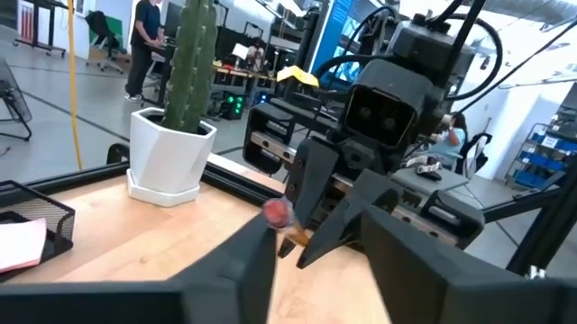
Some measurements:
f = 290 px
<question>To bring the white plant pot at (169, 152) to the middle of the view, should the image content be dragged left or right?</question>
<answer>right</answer>
<question>Which side, left or right, should the arm veer to deliberately nudge the black organizer at (27, 206)?</question>
<answer>left</answer>
